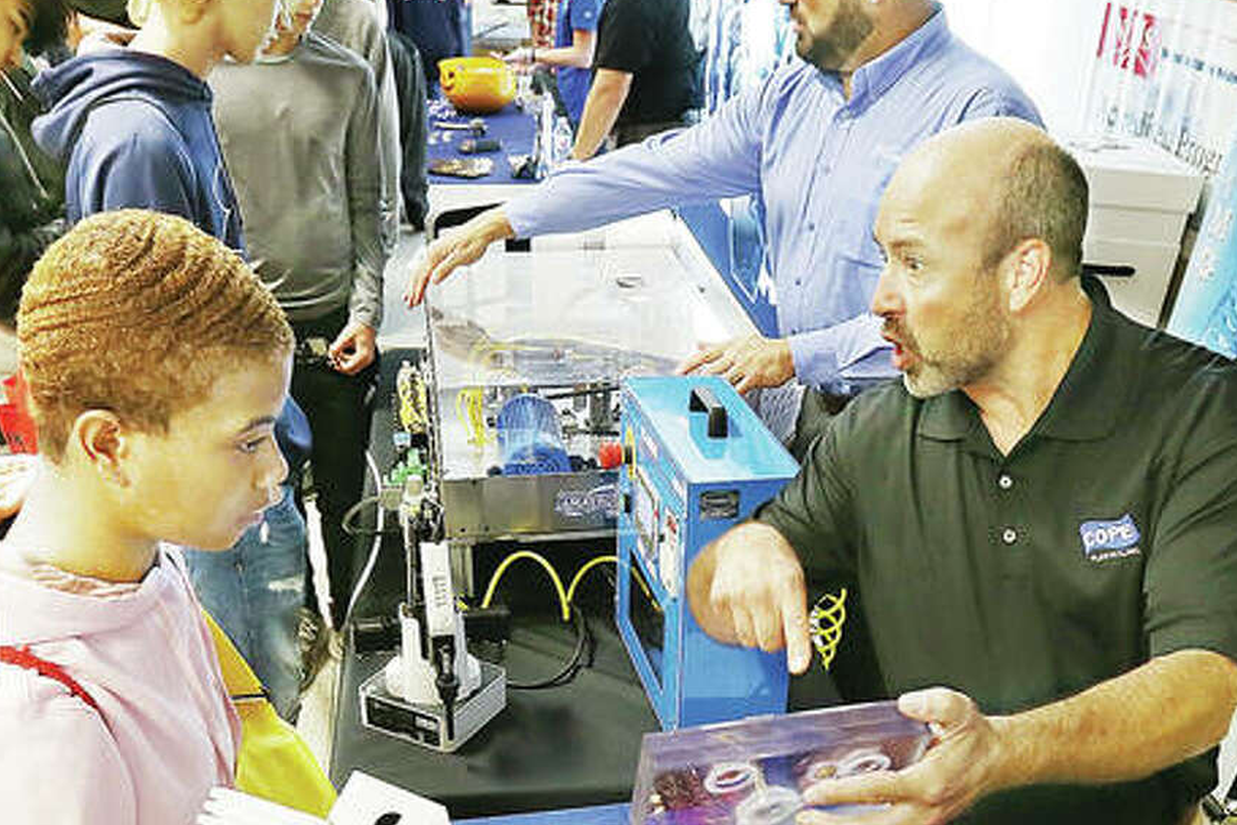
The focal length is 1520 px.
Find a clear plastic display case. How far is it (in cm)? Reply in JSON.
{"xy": [557, 369], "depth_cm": 226.8}
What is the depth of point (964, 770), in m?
1.403
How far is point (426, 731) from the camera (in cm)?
191.6
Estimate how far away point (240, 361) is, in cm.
145.4
